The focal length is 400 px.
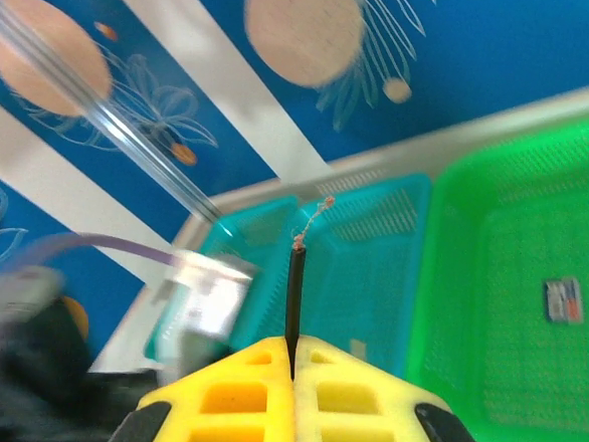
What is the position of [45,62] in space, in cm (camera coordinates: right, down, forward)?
(-48.9, -31.1, 75.7)

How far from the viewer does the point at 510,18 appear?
0.437 meters

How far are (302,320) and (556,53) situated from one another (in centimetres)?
49.9

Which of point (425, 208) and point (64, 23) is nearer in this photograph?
point (425, 208)

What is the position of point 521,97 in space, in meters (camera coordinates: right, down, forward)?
(0.288, -0.156, 0.501)

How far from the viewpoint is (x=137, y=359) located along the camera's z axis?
83.8 cm

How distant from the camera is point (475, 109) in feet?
1.763

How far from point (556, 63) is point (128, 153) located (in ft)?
2.617

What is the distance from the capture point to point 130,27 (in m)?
0.647

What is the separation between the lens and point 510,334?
460mm

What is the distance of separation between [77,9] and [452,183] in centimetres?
67.4

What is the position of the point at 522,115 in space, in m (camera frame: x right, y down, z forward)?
(0.299, -0.139, 0.518)

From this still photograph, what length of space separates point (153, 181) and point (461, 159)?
2.204 feet

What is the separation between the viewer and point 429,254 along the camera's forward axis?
1.600 feet

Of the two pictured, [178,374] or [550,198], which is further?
[550,198]

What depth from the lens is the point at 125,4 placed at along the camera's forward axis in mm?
612

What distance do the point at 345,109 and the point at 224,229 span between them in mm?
424

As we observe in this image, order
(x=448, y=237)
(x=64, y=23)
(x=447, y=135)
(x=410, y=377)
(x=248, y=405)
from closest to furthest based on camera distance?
(x=248, y=405) < (x=410, y=377) < (x=448, y=237) < (x=447, y=135) < (x=64, y=23)

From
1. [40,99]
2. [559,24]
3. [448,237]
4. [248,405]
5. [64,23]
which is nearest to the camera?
[248,405]

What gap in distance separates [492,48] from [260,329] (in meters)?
0.486

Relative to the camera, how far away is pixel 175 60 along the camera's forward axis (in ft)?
2.189

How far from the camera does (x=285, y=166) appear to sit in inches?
30.61

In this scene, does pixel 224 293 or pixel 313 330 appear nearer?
pixel 224 293
